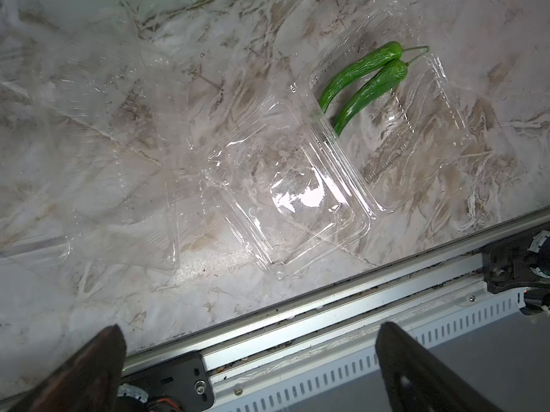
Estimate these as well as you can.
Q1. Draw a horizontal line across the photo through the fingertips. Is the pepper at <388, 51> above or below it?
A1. In the photo, the pepper at <388, 51> is above the fingertips.

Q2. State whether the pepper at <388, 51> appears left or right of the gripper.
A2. Hmm, right.

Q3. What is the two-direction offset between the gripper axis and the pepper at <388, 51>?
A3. The gripper should go 145 millimeters right and 87 millimeters up.

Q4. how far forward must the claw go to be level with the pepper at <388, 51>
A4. I'd say 245 millimeters.

